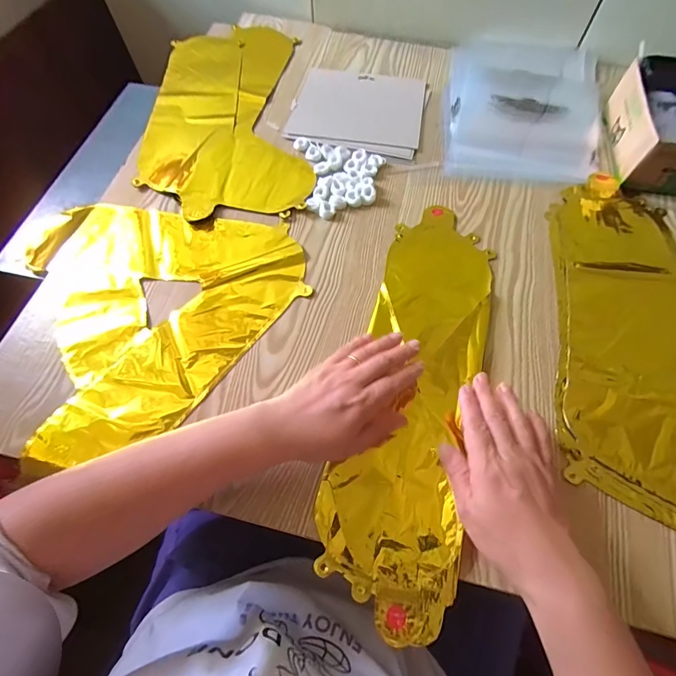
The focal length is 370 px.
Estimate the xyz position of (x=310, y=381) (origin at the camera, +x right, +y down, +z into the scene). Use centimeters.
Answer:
(-2.4, 3.8, 32.8)

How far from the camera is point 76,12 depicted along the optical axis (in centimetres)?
88.0

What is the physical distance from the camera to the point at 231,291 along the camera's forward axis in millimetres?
441

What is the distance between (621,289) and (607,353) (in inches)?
3.67

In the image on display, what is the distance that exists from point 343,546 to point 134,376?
269 millimetres

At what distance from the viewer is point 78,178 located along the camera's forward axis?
0.556 meters

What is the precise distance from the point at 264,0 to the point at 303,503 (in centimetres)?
125.8

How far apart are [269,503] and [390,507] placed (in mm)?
110

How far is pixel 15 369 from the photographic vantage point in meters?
0.403

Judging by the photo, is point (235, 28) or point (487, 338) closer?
point (487, 338)

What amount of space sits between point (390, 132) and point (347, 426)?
47.7cm

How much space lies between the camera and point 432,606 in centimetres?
30.0

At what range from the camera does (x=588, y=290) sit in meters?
0.435

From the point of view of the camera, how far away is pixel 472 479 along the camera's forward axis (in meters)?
0.294

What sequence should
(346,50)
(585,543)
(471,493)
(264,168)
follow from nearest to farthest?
(471,493)
(585,543)
(264,168)
(346,50)

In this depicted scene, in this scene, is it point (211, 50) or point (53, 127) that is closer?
point (211, 50)

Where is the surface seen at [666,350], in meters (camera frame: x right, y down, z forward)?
(0.357, 0.014, 0.404)

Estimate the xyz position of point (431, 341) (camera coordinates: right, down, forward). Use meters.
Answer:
(0.102, 0.004, 0.407)

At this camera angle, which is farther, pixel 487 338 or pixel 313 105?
pixel 313 105

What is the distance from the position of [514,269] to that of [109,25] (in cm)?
119.3

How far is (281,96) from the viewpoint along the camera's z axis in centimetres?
60.6

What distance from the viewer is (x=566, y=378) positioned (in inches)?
15.24

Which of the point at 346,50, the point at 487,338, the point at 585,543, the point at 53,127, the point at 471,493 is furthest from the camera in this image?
the point at 53,127
